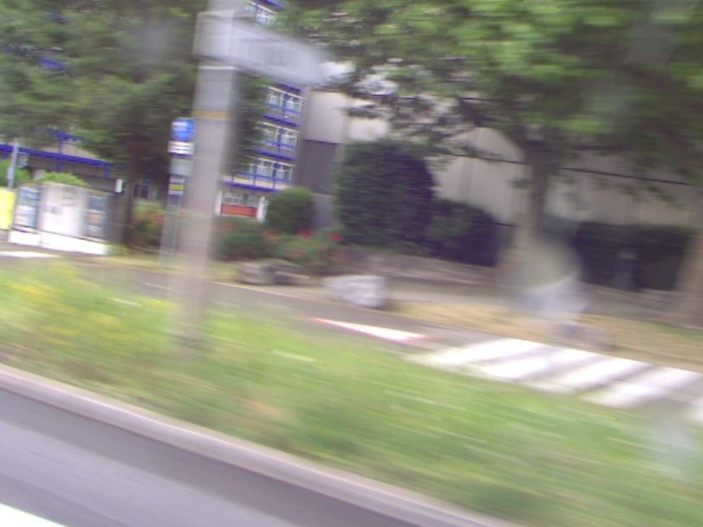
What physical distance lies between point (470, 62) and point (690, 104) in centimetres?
367

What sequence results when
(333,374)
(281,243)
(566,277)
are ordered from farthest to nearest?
(281,243), (566,277), (333,374)

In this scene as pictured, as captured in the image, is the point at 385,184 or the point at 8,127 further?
the point at 385,184

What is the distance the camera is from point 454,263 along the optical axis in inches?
858

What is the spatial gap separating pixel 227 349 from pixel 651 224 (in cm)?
1756

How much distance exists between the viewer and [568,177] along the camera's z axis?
1919cm

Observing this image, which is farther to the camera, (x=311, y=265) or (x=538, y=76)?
(x=311, y=265)

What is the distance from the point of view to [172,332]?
7777 mm

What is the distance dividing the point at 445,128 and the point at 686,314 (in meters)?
8.15

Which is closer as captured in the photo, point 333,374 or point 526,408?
point 333,374

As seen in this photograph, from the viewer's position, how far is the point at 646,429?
626 centimetres

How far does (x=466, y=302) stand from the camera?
609 inches

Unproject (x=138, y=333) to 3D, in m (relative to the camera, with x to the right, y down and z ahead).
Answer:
(-1.76, 0.55, 7.24)

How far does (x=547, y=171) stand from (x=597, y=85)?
6587mm

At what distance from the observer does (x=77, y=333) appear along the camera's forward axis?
714 centimetres

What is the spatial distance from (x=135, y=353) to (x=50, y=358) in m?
0.71

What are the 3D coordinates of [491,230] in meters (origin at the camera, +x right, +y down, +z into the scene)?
(3.84, -0.88, 23.15)

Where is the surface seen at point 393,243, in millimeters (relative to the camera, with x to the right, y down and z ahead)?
(1099, -477, 21380)

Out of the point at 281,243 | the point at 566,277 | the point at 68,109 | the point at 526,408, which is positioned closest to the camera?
the point at 526,408

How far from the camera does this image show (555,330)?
38.3 feet

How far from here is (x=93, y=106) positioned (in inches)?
677

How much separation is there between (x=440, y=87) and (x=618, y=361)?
19.0ft

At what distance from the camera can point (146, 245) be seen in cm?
2242
